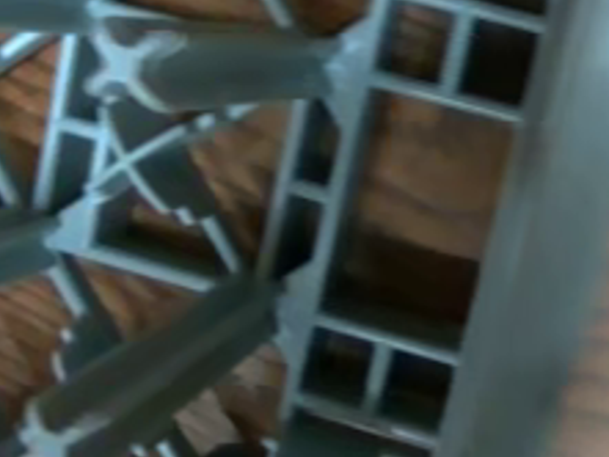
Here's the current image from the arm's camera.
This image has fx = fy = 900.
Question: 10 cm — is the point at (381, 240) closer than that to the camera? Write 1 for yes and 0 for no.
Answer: 0

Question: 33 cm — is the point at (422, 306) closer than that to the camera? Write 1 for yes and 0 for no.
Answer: 1

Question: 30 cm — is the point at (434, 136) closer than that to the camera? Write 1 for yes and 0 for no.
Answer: 1

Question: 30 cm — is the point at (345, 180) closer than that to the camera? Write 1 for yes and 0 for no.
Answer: 1

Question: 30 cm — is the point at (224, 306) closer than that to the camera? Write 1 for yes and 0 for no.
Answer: 1

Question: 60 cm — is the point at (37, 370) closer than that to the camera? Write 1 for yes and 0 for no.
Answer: 1

